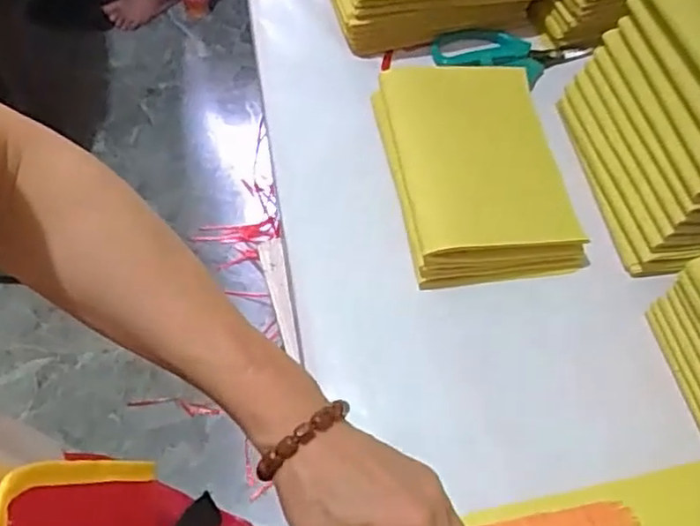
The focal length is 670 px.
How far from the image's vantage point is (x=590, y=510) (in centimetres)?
35.4

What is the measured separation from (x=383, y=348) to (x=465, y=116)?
0.287 meters

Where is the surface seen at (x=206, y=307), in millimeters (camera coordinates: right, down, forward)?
(-69, 21, 319)

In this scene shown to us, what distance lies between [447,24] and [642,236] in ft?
0.809

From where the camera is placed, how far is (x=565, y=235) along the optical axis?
0.434m

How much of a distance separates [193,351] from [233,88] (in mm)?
1579

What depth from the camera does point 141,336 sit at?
315 millimetres

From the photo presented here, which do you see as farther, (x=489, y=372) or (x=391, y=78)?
(x=489, y=372)

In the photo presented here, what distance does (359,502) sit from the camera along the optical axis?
0.287 m

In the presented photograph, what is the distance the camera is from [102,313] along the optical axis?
0.314m

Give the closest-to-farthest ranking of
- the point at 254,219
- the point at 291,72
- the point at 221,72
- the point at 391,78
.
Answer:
the point at 391,78
the point at 291,72
the point at 254,219
the point at 221,72

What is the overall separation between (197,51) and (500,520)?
5.833 ft

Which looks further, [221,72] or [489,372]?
[221,72]

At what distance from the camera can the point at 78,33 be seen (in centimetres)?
194.0

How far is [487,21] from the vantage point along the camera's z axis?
1.880 feet

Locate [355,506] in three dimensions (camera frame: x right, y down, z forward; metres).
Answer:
(0.002, 0.104, 0.286)

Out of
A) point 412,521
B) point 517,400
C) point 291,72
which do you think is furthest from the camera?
point 517,400

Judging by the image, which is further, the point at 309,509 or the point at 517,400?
the point at 517,400

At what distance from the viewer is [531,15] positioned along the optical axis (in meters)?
0.582

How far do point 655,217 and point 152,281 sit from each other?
0.319 metres

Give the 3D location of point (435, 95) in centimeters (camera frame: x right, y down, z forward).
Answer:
(6.3, -12.4, 49.3)

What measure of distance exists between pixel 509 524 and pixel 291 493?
12.8 centimetres

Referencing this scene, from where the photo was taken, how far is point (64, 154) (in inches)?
12.35
